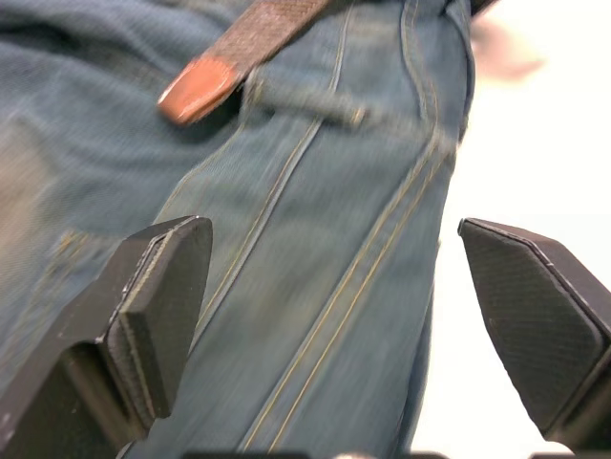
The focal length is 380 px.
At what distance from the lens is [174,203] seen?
0.489 ft

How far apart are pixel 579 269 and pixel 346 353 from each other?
0.256 feet

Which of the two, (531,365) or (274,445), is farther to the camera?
(274,445)

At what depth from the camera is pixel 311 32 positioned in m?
0.223

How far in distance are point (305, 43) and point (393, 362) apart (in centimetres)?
17.9

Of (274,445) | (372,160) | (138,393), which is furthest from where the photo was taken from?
(372,160)

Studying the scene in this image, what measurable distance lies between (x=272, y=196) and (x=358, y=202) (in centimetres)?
3.8

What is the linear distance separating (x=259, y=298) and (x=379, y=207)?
67mm

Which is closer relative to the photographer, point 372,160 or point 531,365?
point 531,365

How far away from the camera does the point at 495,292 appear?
8.3 centimetres

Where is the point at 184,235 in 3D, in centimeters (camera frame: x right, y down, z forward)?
(-2.5, 0.1, 7.7)

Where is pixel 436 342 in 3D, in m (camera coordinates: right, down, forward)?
(0.058, 0.049, 0.163)

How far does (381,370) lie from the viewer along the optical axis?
13.9cm

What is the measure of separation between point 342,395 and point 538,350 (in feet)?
0.245

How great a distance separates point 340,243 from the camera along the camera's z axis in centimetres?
14.9

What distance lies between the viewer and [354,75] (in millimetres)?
213

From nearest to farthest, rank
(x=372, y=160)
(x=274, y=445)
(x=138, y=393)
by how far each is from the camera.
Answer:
(x=138, y=393) → (x=274, y=445) → (x=372, y=160)

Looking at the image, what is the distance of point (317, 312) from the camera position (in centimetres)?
13.2

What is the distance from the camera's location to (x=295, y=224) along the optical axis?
16.2 centimetres

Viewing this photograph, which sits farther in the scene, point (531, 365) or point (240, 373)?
point (240, 373)

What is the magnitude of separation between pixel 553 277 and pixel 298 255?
97 mm

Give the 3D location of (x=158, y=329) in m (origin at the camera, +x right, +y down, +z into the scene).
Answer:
(-0.024, 0.017, 0.063)

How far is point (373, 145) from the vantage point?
18.2 cm
